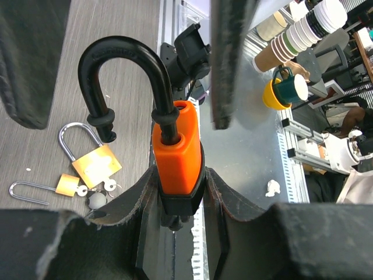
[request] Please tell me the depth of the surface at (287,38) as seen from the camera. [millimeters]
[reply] 703 mm, roughly.
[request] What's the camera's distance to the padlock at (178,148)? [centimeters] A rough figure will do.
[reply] About 9 cm from the camera.
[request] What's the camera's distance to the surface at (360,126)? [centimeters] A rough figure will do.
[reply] Maybe 284 cm.
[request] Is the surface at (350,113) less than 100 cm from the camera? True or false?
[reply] False
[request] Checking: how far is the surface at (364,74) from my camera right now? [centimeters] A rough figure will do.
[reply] It's about 299 cm away.
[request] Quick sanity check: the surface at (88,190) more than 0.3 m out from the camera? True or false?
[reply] True
